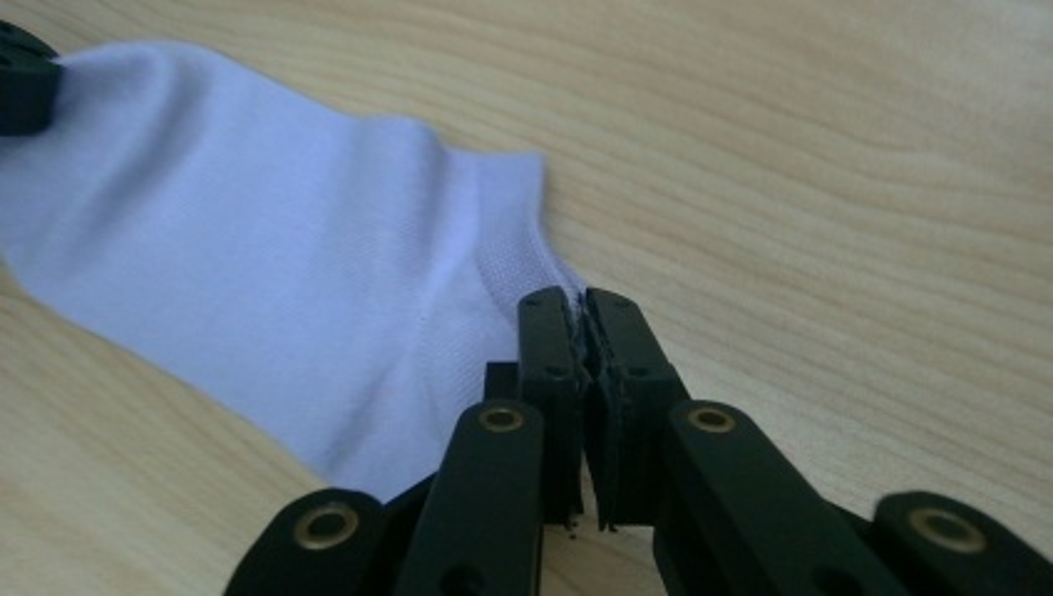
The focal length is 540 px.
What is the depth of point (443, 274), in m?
0.117
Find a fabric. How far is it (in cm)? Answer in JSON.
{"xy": [304, 254], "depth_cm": 13.6}
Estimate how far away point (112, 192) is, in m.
0.144
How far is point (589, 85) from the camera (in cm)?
14.9
